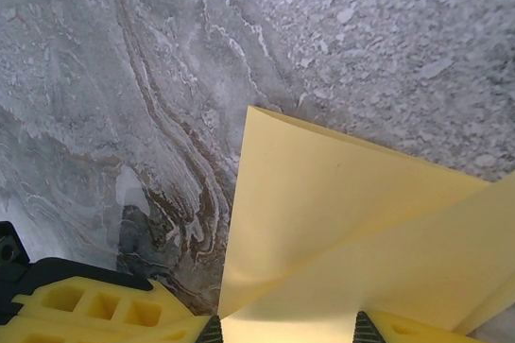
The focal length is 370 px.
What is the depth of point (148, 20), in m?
0.115
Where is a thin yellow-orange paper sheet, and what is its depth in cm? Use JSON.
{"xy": [348, 224], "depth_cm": 8.9}
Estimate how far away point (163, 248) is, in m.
0.137
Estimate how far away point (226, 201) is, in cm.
11.3
